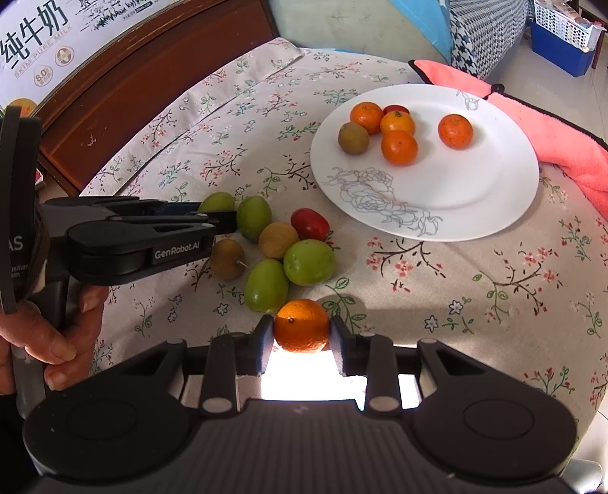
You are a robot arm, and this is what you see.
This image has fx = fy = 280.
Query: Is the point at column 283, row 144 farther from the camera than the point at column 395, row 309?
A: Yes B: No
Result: A: Yes
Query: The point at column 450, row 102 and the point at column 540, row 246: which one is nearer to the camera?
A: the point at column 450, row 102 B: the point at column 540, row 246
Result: B: the point at column 540, row 246
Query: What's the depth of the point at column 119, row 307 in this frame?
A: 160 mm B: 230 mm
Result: B: 230 mm
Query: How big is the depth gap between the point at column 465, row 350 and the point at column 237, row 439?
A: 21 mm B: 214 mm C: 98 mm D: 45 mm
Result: C: 98 mm
